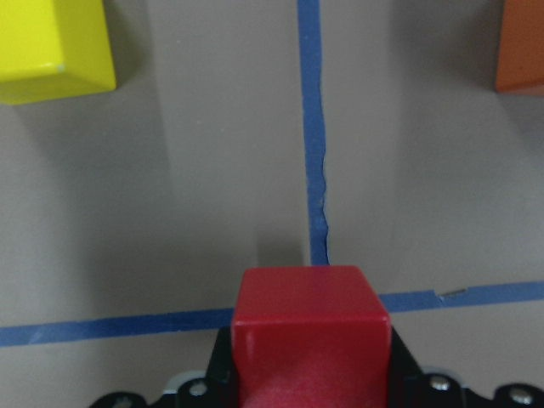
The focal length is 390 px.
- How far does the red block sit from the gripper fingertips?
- 4.4 cm
